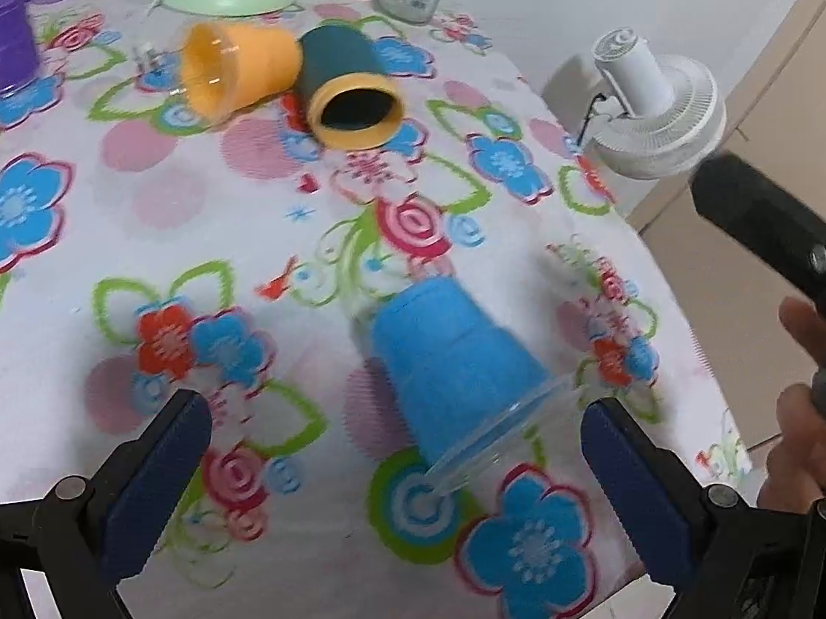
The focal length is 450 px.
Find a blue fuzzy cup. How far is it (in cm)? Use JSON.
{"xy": [467, 382], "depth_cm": 16.6}
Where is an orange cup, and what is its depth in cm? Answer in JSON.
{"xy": [231, 63], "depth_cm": 25.0}
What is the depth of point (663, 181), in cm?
117.4
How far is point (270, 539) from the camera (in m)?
0.157
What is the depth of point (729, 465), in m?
0.253
